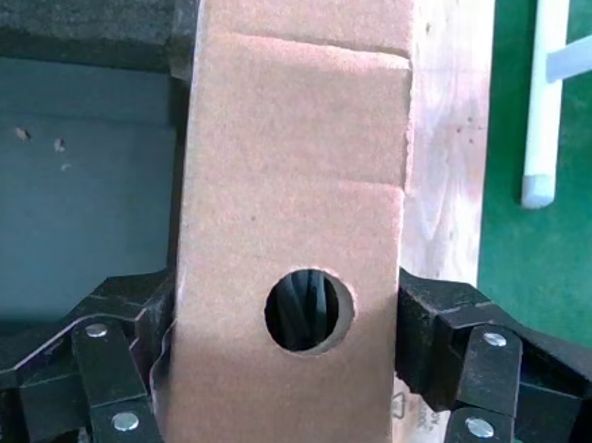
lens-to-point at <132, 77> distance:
0.457 meters
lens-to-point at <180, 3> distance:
0.384 meters
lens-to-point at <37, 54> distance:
0.422 meters
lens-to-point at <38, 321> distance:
0.478 meters
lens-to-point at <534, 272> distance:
1.224 meters
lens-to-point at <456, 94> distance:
1.132 meters
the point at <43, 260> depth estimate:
0.474 meters
